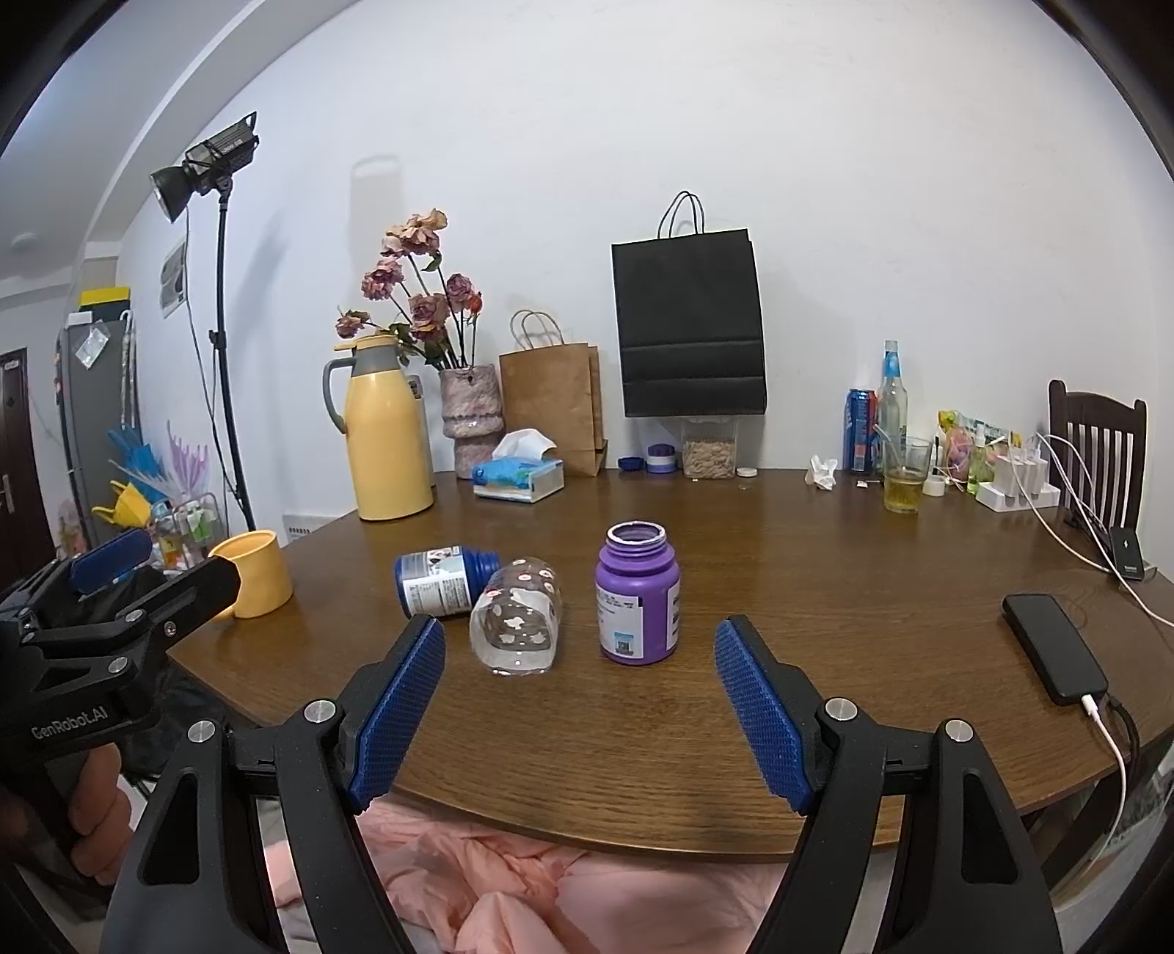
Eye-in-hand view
to get centred horizontally in the frame, the yellow thermos jug located at (381, 419) needs to go right.
As the camera sees it, getting the yellow thermos jug located at (381, 419) to the purple bottle located at (637, 574) takes a move of 357mm right, 179mm down and 361mm back.
The vertical direction in the picture that takes the brown paper bag located at (548, 382) to the purple bottle located at (637, 574) is down.
the depth move for the brown paper bag located at (548, 382) to reach the purple bottle located at (637, 574), relative to the camera, is closer
